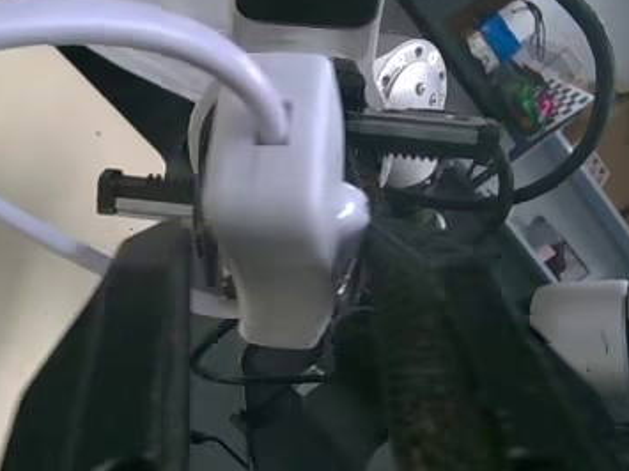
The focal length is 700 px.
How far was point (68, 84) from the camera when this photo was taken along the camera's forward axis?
58.9cm

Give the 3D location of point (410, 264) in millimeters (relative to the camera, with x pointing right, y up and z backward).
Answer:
(12, -4, -96)

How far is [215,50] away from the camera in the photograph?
0.072 meters

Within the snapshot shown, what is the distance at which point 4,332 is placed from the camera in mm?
292

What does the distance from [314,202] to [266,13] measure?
12.6cm

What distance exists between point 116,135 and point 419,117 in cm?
46.1

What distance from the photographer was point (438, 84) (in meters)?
0.349

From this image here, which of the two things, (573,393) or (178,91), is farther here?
(178,91)

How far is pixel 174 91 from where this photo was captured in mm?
617

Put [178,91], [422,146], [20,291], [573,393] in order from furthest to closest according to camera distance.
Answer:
[178,91], [20,291], [422,146], [573,393]

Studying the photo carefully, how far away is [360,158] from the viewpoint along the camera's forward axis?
18.9cm

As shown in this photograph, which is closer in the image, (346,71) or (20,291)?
(346,71)

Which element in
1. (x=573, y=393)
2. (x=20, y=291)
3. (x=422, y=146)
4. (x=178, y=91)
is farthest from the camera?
(x=178, y=91)

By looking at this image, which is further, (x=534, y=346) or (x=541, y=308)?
(x=541, y=308)

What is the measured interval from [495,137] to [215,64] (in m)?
0.127

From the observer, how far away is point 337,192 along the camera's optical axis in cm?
9.1

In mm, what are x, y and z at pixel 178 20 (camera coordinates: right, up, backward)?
(-14, 22, -68)

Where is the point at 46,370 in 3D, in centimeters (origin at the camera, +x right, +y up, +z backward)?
(-2.9, -1.5, -7.4)

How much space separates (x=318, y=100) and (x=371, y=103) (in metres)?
0.125

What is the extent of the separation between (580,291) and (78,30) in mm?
338

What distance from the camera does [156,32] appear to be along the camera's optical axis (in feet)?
0.215

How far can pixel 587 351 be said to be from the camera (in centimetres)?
34.6

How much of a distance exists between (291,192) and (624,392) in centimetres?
31.1
